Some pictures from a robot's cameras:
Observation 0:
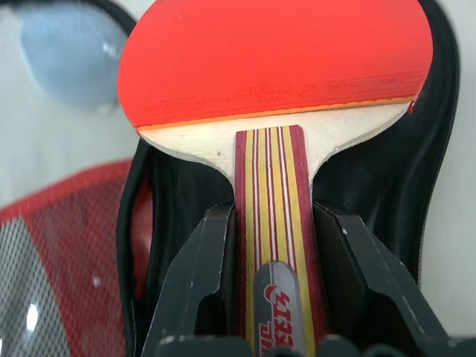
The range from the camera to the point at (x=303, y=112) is 111 mm.
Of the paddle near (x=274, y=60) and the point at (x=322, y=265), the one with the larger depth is the paddle near (x=274, y=60).
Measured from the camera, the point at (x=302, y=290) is 75 mm away.
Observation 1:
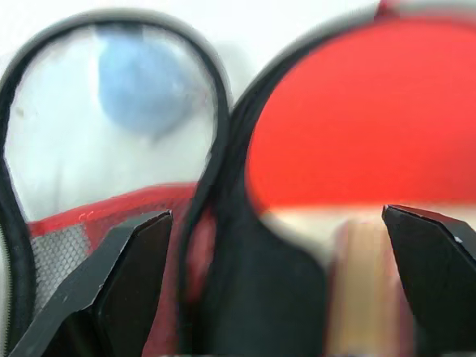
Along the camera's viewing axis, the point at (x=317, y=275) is 161 mm out.
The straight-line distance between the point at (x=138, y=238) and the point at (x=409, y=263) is 73 mm.
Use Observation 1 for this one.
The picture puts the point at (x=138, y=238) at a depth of 76 mm.
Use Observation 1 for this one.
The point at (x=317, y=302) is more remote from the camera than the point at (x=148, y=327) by 75 mm.
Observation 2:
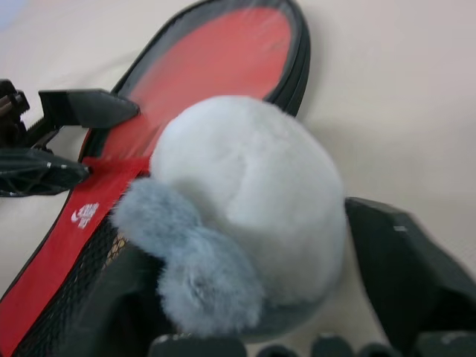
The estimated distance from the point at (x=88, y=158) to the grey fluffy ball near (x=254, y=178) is 188 mm.
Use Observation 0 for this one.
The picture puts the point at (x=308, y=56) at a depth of 118 mm.
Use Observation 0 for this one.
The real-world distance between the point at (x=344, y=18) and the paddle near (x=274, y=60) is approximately 34 mm.
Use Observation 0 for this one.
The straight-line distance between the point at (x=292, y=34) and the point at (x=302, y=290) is 101 mm.
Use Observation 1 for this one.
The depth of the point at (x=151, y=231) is 84 mm.
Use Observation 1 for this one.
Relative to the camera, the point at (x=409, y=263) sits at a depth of 88 mm.
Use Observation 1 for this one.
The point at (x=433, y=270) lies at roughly 77 mm from the camera.
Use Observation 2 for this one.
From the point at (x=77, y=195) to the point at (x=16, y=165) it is 48 mm.
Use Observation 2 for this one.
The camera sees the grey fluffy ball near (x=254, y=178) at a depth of 71 mm.
